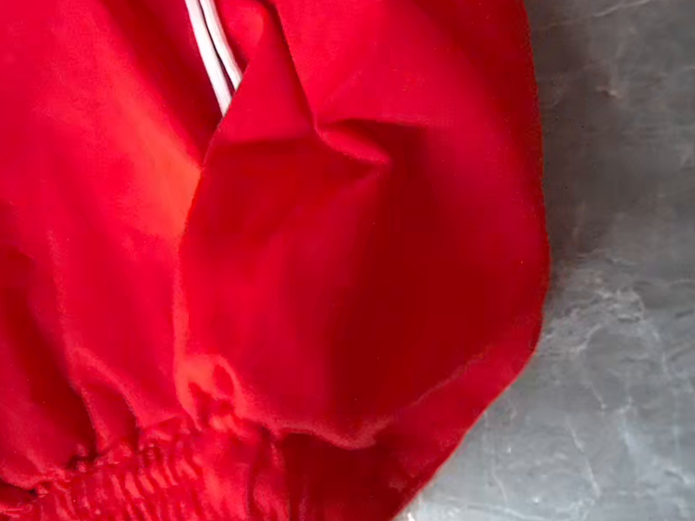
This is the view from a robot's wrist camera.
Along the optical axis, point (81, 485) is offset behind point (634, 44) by 4.4 centimeters.
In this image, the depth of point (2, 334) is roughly 25.0 centimeters.
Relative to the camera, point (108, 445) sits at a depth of 24.0 centimeters.
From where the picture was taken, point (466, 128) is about 17.5 centimeters away.
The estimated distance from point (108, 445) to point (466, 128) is 19.3 centimeters.
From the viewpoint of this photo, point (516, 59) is 19.1 centimeters away.
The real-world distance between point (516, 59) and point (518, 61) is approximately 0.1 centimeters.
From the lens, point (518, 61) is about 19.1 centimeters away.
